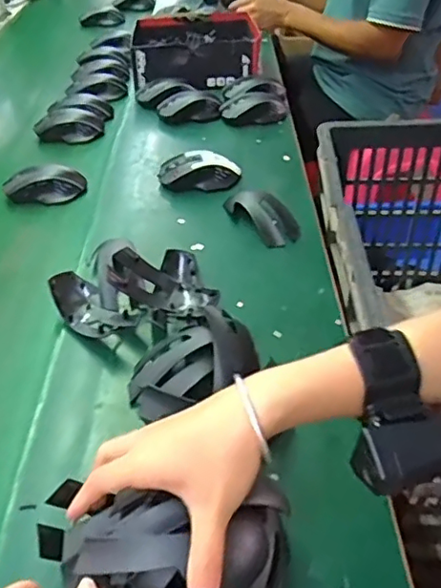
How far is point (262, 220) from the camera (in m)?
0.725
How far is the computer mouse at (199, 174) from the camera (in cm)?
83.4
